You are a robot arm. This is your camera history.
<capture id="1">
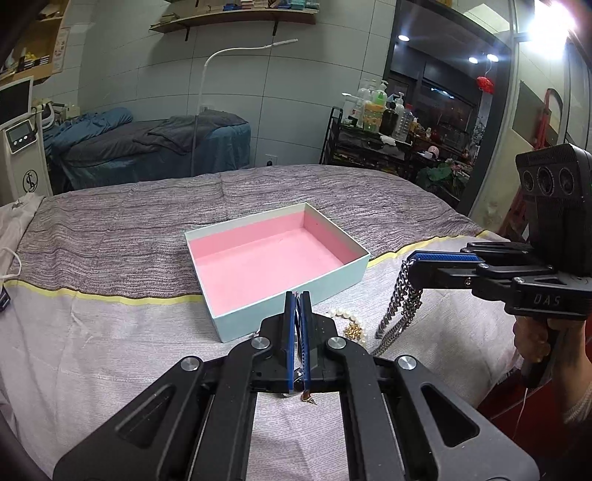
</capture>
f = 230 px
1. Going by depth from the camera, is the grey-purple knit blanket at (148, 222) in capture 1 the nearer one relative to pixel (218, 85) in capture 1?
yep
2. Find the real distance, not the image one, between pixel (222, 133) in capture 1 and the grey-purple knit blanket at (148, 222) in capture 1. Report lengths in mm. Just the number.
728
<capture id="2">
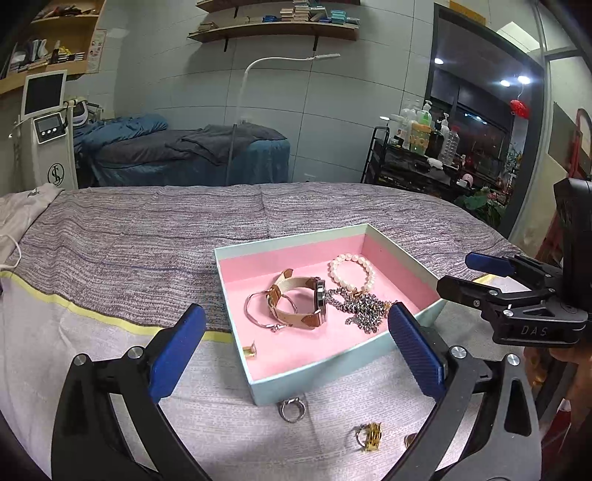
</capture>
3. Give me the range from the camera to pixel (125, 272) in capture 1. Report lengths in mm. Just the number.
253
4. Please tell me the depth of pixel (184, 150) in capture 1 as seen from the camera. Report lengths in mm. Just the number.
842
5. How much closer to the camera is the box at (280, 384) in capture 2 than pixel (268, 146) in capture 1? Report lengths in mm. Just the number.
1355
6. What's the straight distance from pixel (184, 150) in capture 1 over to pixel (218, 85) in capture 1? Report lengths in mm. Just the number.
801
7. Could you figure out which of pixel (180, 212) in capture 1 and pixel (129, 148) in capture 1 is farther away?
pixel (129, 148) in capture 1
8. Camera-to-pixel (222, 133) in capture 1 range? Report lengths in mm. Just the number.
928
